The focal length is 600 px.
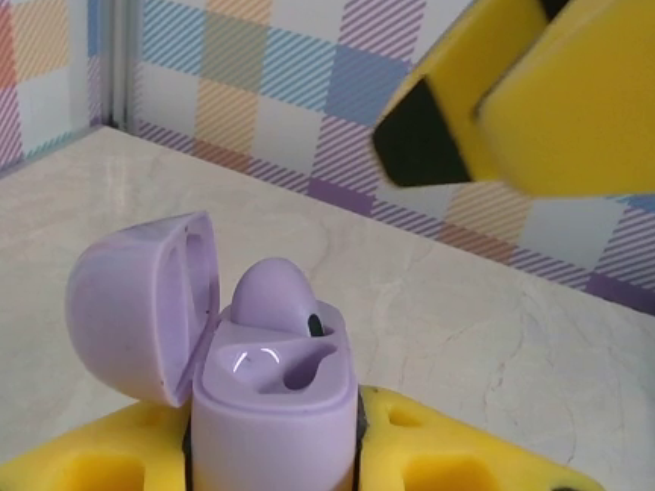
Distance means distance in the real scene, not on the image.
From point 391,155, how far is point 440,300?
452 millimetres

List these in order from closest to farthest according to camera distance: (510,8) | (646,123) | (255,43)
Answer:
(646,123) < (510,8) < (255,43)

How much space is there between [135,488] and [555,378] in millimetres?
513

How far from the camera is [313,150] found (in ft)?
2.493

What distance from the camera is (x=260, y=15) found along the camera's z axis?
69.5 cm

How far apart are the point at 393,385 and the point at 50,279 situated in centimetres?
30.1

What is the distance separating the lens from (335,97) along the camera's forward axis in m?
0.715

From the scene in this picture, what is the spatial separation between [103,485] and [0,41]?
657 mm

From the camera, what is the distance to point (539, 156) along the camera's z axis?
8.2cm

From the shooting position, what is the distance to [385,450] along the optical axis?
0.230 ft

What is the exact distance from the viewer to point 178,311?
0.073 meters

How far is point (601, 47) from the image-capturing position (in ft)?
0.236

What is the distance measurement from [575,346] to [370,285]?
0.627 ft

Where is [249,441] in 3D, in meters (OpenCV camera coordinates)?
(-0.008, 0.021, 0.064)

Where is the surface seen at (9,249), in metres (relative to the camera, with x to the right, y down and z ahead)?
(-0.290, 0.004, 0.519)

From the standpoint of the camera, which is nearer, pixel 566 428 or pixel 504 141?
pixel 504 141

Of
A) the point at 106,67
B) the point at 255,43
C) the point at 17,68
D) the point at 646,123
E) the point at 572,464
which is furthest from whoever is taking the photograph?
the point at 106,67

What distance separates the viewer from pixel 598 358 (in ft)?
1.842

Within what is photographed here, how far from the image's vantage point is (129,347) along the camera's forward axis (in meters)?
0.066

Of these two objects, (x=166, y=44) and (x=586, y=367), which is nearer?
(x=586, y=367)

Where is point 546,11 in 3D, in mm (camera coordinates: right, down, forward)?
(54, -58, 148)

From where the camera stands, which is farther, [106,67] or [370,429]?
[106,67]

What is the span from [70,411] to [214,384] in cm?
37.9
